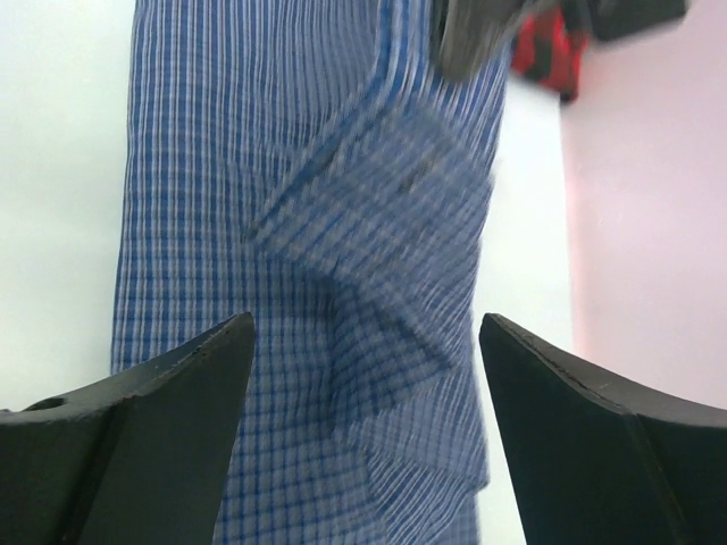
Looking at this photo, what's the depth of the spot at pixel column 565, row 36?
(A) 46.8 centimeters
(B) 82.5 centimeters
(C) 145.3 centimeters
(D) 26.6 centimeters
(A)
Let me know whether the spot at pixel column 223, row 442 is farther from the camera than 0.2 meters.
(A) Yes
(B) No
(B)
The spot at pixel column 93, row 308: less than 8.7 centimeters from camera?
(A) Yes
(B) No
(B)
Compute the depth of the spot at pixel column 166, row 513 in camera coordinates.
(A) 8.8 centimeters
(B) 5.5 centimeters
(A)
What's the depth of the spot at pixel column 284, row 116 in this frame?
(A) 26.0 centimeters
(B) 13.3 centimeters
(A)
